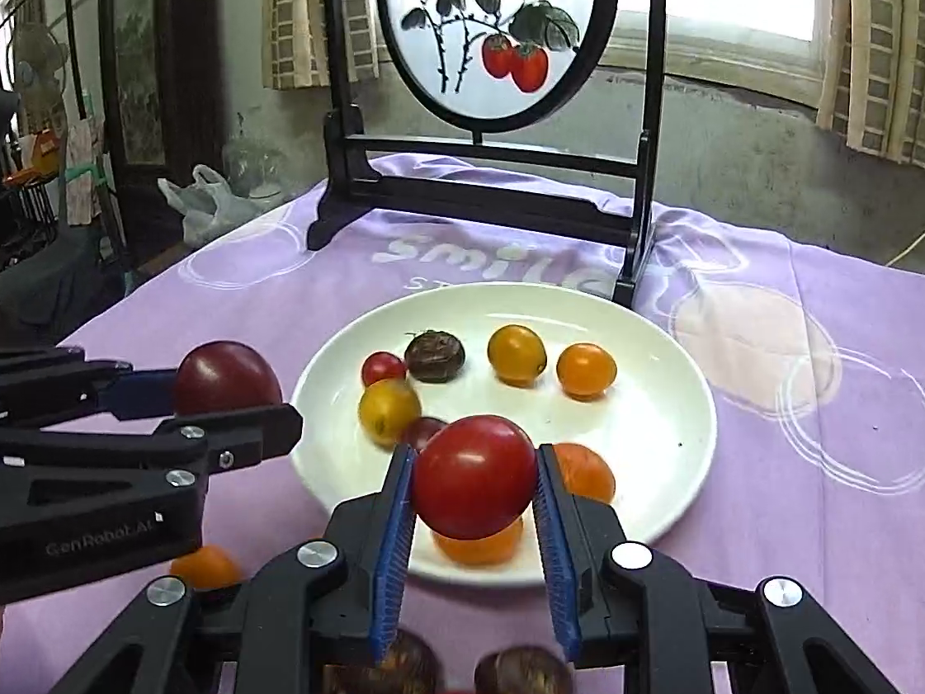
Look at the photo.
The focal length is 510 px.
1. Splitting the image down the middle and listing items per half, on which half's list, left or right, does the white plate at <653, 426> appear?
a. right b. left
a. right
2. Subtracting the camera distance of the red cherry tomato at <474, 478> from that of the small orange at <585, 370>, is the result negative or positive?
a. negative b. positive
b. positive
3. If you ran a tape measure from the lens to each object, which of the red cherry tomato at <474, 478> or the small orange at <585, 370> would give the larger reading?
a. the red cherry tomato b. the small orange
b. the small orange
